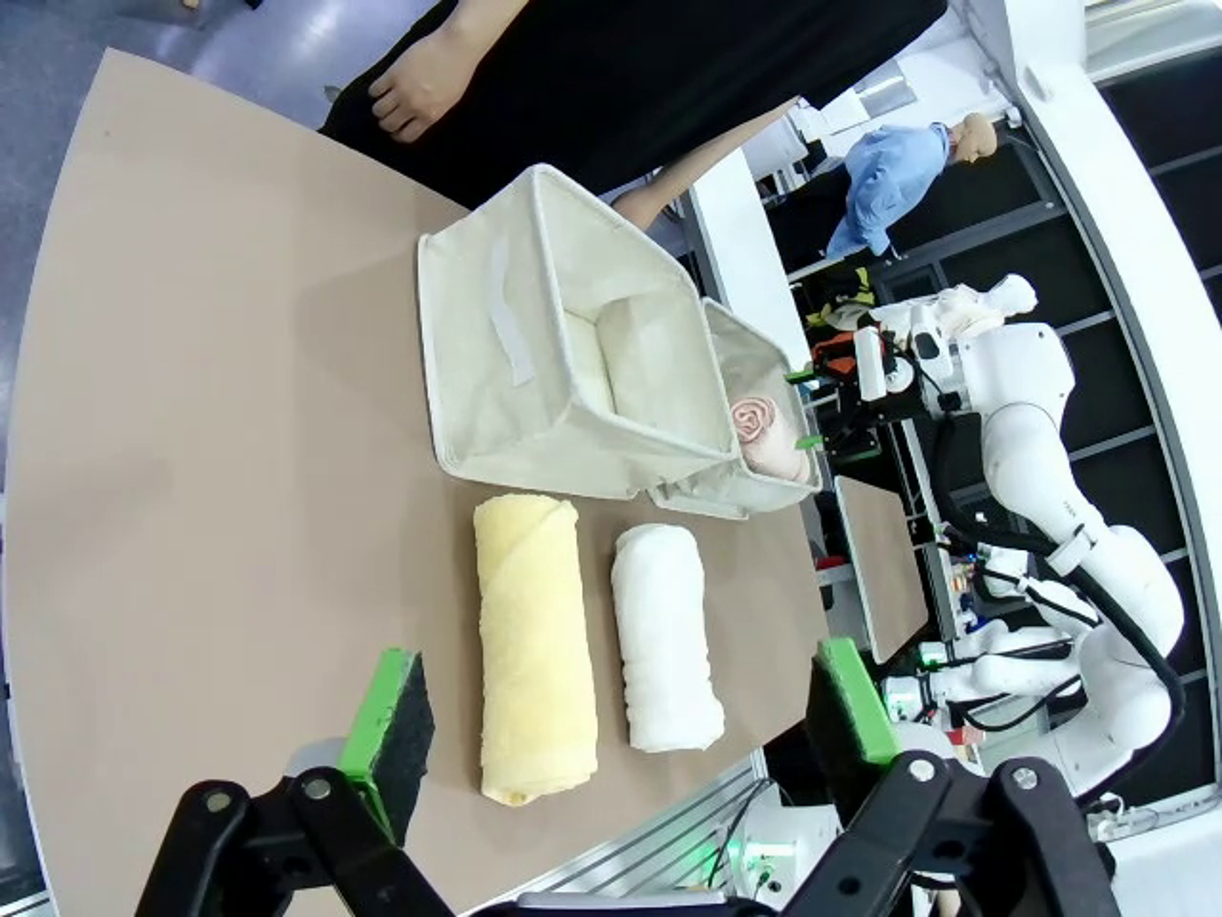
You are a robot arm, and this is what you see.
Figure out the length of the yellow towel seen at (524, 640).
It's about 211 millimeters long.
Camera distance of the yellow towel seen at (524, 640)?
Roughly 454 millimeters.
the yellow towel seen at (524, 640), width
73 millimeters, roughly.
